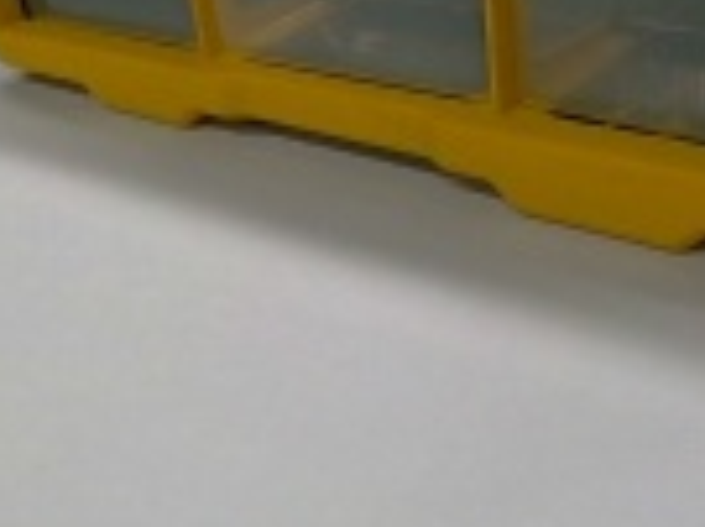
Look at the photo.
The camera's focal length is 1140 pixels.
In this image, the depth of the surface at (54, 33) is roughly 44.5 centimetres.
The camera is separated from the surface at (676, 33) by 28.0 centimetres.
When the surface at (613, 200) and the surface at (362, 122) are compared by camera distance, the farther is the surface at (362, 122).
Going straight from the surface at (347, 247) to the surface at (54, 33) covers 19.4 centimetres.
For the surface at (169, 430) versus the surface at (347, 247), closer to the camera is the surface at (169, 430).
The surface at (357, 341) lies at roughly 27.4 centimetres from the camera.
